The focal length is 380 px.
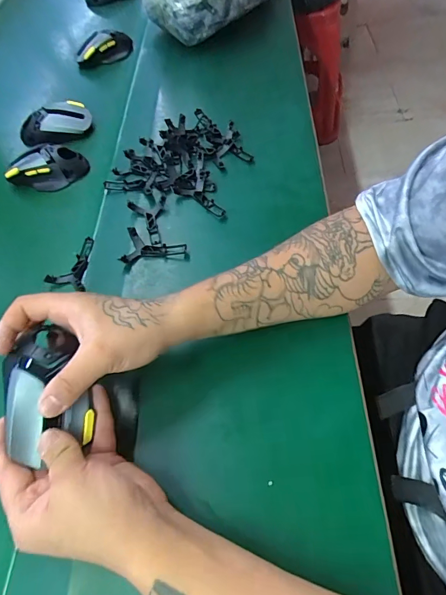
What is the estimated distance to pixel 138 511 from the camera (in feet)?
0.857

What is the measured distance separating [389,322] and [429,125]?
1399 mm

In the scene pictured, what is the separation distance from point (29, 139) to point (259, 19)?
0.498 m

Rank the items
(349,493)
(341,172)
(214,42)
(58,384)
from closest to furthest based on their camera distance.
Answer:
(58,384)
(349,493)
(214,42)
(341,172)

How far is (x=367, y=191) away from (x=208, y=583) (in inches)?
13.74

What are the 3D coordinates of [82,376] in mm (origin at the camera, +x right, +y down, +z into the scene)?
(-106, 60, 289)

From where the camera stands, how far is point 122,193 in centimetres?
51.1

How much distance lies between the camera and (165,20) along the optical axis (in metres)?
0.654

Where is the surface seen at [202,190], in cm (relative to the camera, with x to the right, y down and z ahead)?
(-2.8, -14.1, 50.3)

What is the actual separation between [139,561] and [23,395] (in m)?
0.144

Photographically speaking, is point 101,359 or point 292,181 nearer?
point 101,359

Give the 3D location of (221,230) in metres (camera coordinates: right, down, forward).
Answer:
(-0.002, -0.086, 0.487)

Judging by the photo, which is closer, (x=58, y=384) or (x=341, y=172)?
(x=58, y=384)

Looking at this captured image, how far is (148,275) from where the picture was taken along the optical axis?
1.454 ft

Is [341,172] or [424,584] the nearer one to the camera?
[424,584]

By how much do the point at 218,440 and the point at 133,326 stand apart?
0.131m

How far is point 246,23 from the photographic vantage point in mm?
710

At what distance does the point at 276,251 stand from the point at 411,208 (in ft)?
0.401

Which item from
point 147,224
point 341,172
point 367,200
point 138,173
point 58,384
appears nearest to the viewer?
point 58,384

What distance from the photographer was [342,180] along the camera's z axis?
4.913 feet

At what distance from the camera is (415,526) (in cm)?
35.6

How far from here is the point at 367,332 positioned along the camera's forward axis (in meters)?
0.543

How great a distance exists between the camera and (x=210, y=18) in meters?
0.642
